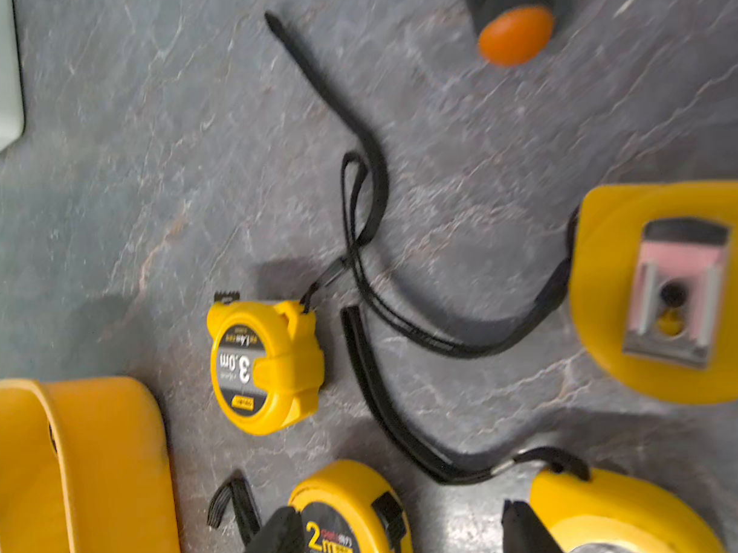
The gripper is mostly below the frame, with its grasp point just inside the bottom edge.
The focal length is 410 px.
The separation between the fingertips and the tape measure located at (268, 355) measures 0.105 meters.
